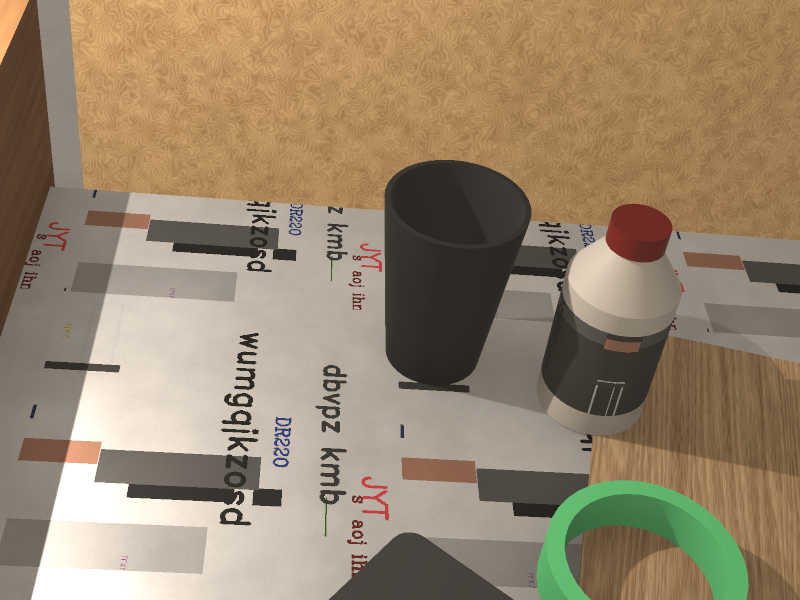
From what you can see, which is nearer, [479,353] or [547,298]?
[479,353]

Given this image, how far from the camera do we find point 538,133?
95.3 centimetres

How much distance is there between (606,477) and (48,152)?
1.284 ft

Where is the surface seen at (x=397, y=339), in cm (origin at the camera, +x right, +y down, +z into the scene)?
(-0.1, 2.1, 63.7)

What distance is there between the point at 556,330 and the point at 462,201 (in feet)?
0.286

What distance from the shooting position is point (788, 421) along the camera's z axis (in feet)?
2.150

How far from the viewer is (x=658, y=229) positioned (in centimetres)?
57.2

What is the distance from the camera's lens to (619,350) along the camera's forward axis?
0.590 meters

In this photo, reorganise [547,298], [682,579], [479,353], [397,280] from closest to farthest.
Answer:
[682,579]
[397,280]
[479,353]
[547,298]

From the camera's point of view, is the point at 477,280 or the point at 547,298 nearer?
the point at 477,280

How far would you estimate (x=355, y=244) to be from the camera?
28.93 inches

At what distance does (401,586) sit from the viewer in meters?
0.535

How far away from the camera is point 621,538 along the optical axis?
0.580m

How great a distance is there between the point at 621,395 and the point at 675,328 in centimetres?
11.2

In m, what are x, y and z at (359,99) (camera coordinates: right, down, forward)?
(-0.032, -0.157, 0.927)

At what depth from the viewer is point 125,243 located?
0.711m

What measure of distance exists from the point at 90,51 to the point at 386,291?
1.287 ft

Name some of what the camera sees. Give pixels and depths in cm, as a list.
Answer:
- bottle [611,325]: 58.1 cm
